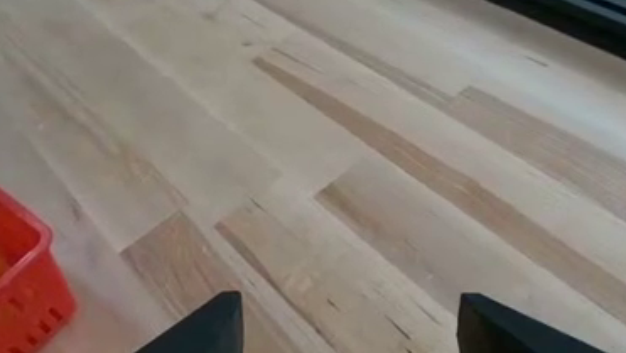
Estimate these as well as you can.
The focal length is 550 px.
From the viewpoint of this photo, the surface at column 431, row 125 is 299 mm away.
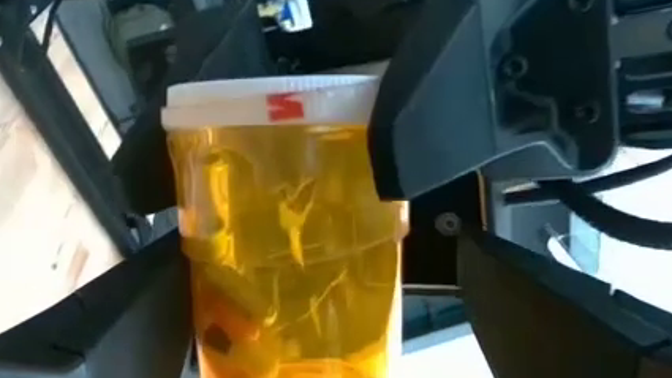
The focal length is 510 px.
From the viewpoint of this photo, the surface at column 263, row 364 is 91 mm away.
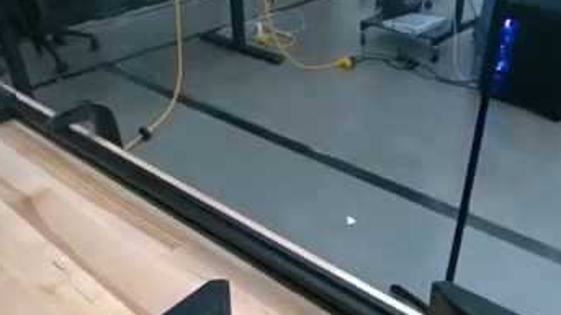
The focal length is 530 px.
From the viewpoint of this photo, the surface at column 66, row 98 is 2985 mm away.
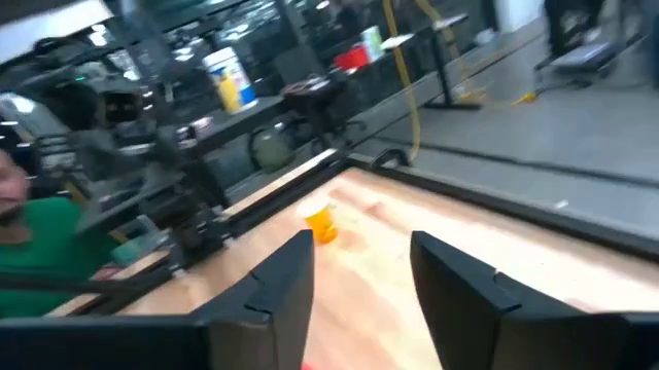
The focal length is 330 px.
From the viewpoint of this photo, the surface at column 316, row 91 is 2384 mm away.
